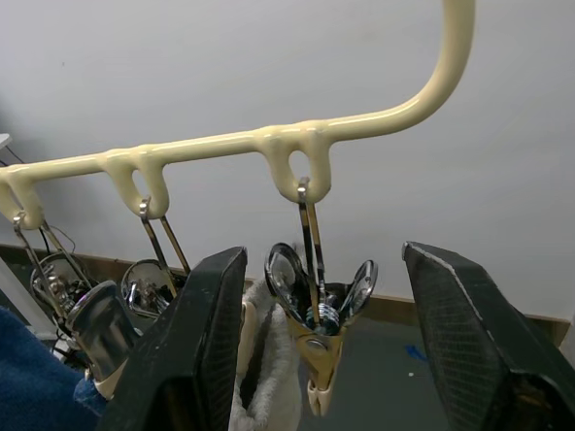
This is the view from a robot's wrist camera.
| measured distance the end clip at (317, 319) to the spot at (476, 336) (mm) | 69 |
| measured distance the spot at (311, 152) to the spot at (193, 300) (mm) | 65 |
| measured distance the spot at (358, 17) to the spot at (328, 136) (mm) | 622 |
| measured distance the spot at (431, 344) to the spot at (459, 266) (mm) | 19 |
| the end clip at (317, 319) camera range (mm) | 130 |
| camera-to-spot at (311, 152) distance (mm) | 121 |
